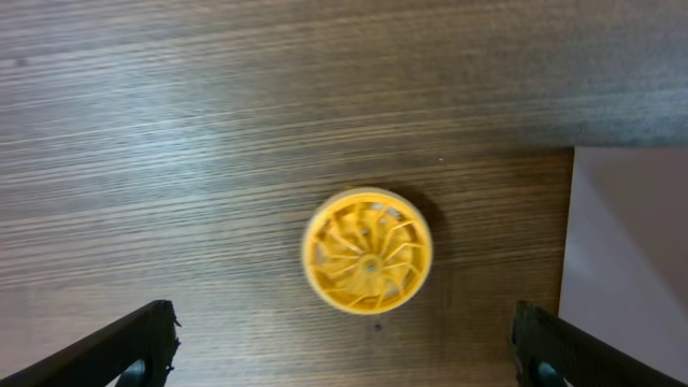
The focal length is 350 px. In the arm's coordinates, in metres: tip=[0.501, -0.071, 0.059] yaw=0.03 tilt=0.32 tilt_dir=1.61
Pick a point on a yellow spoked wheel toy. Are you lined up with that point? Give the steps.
Yellow spoked wheel toy: pixel (367, 247)
Going straight down, the gripper lands at: (342, 263)
Offset right in the image ≈ 0.010 m
Offset up in the image ≈ 0.007 m
Image right, in the arm's axes = (cos(yaw), sin(yaw)) = (cos(0.03), sin(0.03)) = (1.000, 0.030)
Image up, in the arm's axes = (-sin(yaw), cos(yaw)) = (-0.030, 1.000)
Move = offset right × image right + offset up × image up = 0.010 × (1.000, 0.030) + 0.007 × (-0.030, 1.000) = (0.010, 0.007) m
New position = tip + move = (0.501, -0.071) + (0.010, 0.007) = (0.511, -0.064) m
Distance to move = √(0.010² + 0.007²) = 0.012 m
Lined up (within 0.02 m)? 0.012 < 0.02, so yes
